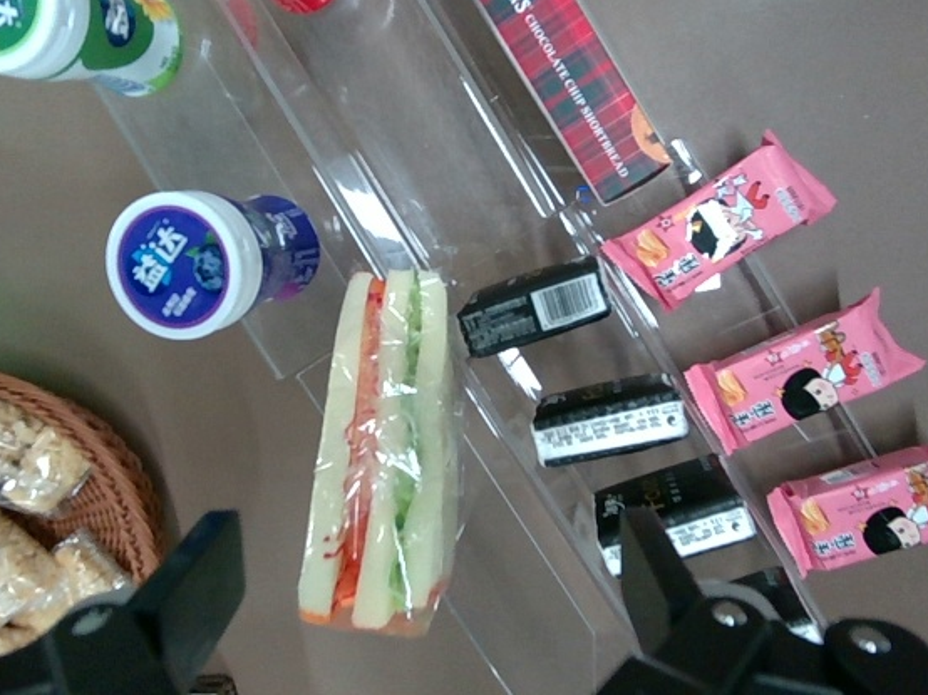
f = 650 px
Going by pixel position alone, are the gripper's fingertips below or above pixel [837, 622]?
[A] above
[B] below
A
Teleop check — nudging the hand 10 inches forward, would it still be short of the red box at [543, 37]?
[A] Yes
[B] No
B
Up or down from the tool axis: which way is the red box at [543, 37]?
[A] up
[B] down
A
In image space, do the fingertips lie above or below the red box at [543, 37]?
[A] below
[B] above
A
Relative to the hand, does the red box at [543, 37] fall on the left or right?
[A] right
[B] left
A
